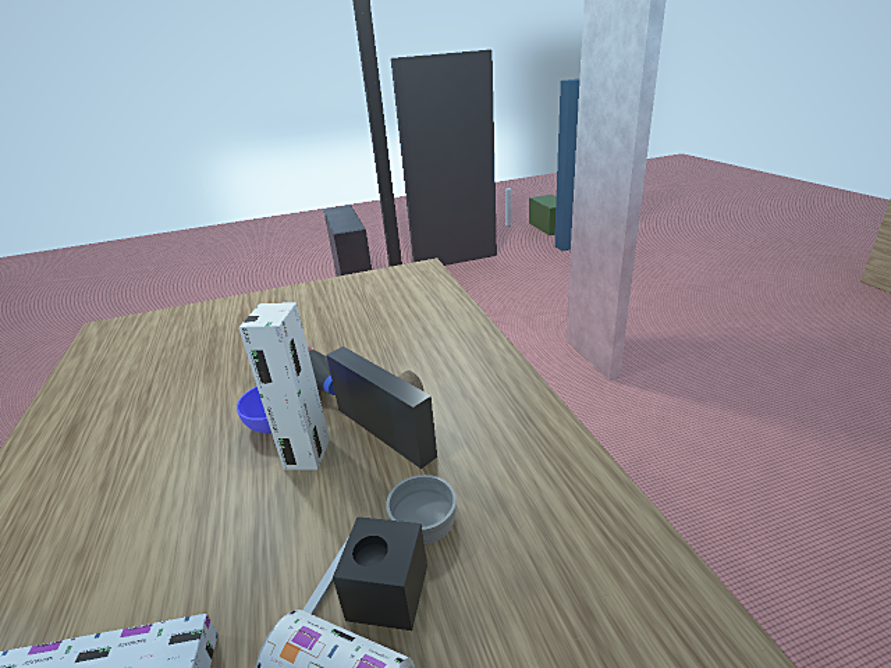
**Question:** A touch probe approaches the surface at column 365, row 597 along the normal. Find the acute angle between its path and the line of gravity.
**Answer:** 90°

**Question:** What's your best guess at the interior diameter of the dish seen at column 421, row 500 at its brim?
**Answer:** 75 mm

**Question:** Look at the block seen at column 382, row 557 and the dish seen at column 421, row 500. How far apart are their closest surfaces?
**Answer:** 21 mm

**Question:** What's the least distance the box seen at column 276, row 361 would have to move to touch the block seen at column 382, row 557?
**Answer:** 166 mm

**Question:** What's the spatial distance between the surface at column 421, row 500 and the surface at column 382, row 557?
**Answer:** 128 mm

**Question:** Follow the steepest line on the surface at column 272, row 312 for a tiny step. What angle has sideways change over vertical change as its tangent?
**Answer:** 90°

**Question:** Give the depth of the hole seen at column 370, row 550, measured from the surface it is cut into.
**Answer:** 13 mm

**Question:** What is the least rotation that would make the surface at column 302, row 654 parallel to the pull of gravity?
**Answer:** 76°

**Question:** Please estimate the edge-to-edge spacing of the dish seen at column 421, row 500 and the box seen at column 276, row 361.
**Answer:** 132 mm

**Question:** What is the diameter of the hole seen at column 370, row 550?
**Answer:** 34 mm

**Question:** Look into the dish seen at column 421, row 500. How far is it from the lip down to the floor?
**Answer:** 23 mm

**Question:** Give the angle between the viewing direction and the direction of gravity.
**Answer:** 60°

